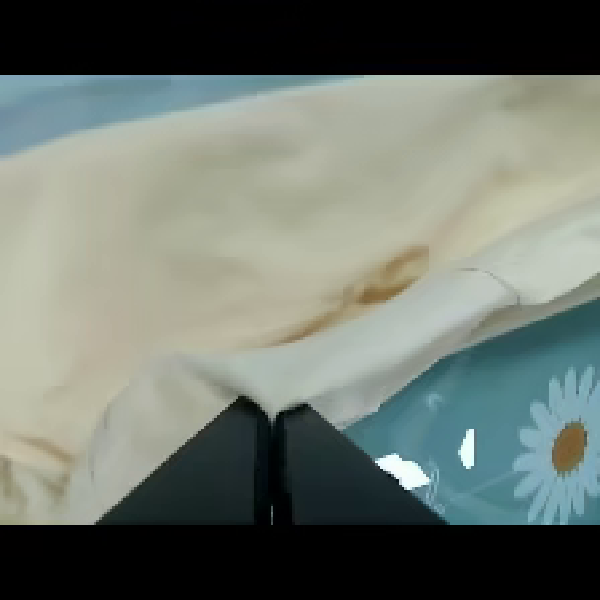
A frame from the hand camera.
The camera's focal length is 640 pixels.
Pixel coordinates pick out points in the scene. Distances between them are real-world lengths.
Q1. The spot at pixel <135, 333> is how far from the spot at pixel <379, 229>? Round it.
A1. 5 inches.

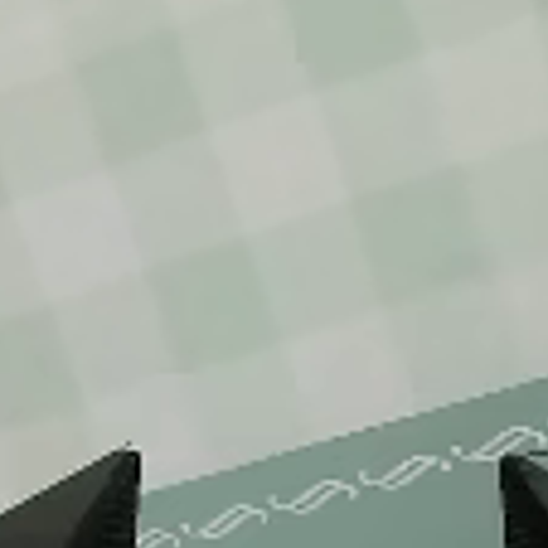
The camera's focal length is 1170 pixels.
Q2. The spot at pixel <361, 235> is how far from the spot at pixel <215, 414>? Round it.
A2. 3 inches.

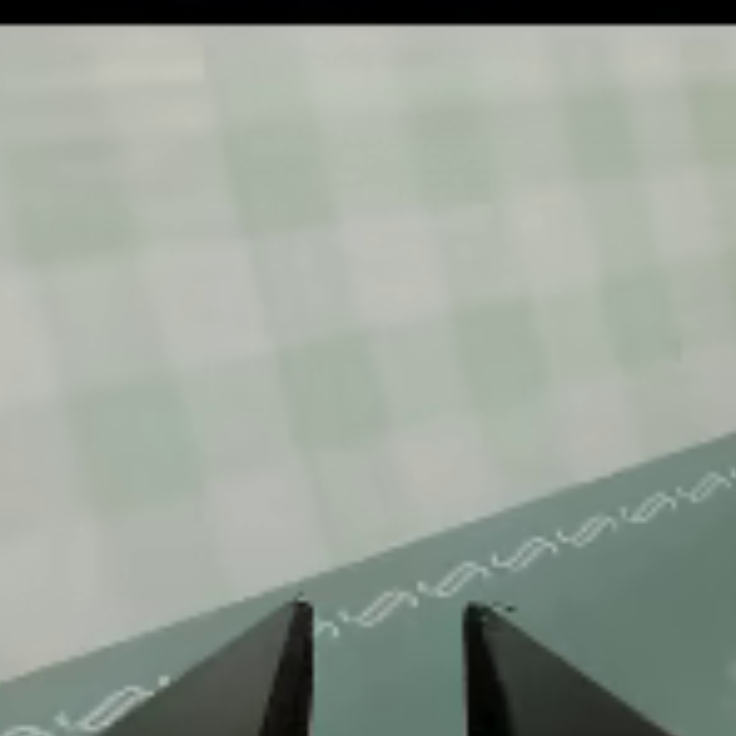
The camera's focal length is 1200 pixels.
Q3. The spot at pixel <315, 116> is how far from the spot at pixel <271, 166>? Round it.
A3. 1 inch.

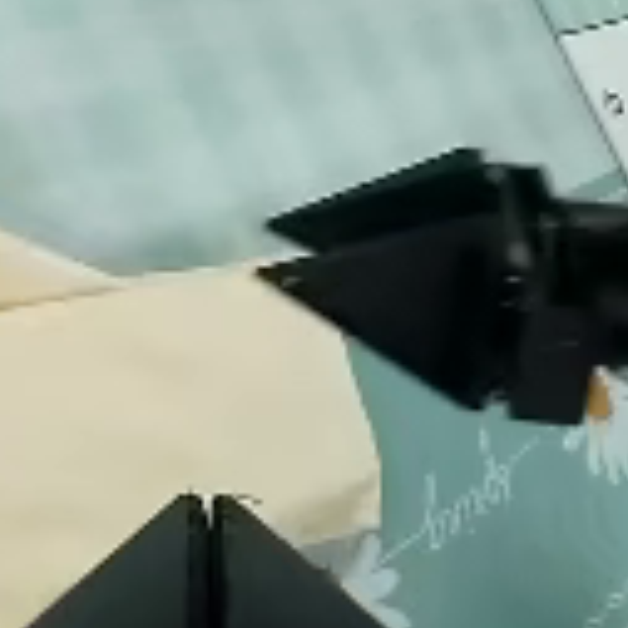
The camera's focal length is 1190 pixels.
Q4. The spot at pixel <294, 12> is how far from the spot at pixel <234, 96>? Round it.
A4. 4 inches.

